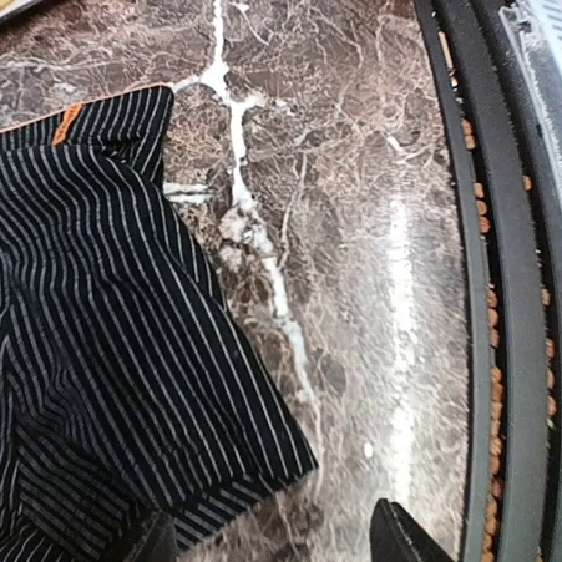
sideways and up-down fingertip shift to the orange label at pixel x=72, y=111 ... left by 9.5 cm, up by 9.8 cm
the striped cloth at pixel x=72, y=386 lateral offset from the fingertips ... left by 7.6 cm
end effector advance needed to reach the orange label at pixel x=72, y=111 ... 13.7 cm
